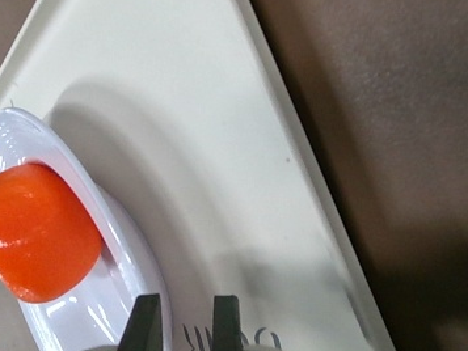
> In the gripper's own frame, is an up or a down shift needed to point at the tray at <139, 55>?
up
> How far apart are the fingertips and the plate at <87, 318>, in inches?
7.8 inches
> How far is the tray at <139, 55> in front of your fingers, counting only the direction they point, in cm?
6.3 centimetres
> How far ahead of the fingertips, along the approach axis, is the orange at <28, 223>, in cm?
8.9 centimetres
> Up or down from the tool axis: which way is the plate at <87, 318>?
down
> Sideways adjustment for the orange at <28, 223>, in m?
0.083 metres to the left
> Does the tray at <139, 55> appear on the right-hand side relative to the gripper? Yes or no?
no
